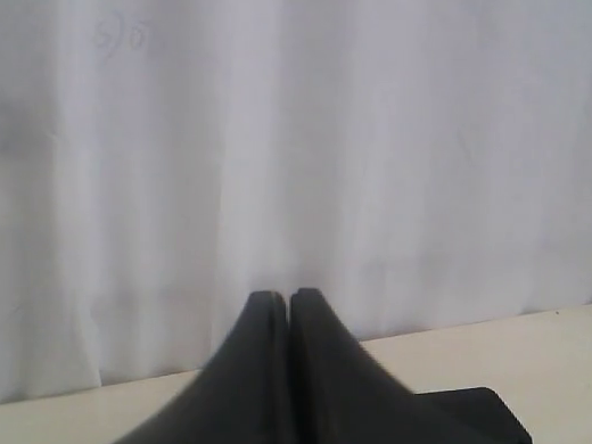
Prompt: What's the camera's distance to the surface at (470,200)? Answer in cm. Number only.
Response: 76.1

Prompt: For this photo, is the surface at (367,49) or the surface at (473,269) closer to the camera?
Response: surface at (367,49)

Prompt: For the surface at (50,122) and the surface at (429,391), which is farther from the camera?
Response: surface at (429,391)

Prompt: Estimate the camera's range to the surface at (29,151). Answer in cm. Number only.
Response: 55.2

Prompt: I want to know how far the surface at (429,391) is from the surface at (202,426). Answer in cm. Number only.
Response: 70.7

Prompt: The surface at (202,426) is how far from the camera? Answer in cm. Number only.
Response: 7.1

